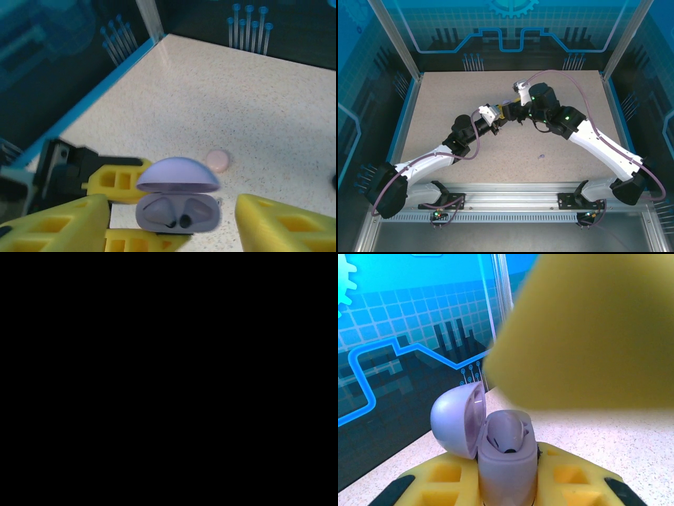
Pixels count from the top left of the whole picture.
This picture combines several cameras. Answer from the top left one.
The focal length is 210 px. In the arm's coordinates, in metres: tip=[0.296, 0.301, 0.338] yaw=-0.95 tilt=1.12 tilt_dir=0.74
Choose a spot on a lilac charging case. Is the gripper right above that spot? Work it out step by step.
Lilac charging case: at (178, 212)
Where the gripper would land: (181, 216)
Error right in the image ≈ -0.001 m
Error up in the image ≈ 0.002 m
Image right, in the arm's axes = (cos(yaw), sin(yaw)) = (cos(-0.95), sin(-0.95)) = (0.582, -0.813)
Image up, in the arm's axes = (-sin(yaw), cos(yaw)) = (0.813, 0.582)
Move = error right * image right + error up * image up = -0.001 * (0.582, -0.813) + 0.002 * (0.813, 0.582) = (0.001, 0.002) m
Goal = tip + move = (0.296, 0.301) + (0.001, 0.002) = (0.297, 0.303) m
Distance to move = sqrt(0.001^2 + 0.002^2) = 0.002 m
Lined up (within 0.02 m)? 0.002 < 0.02, so yes
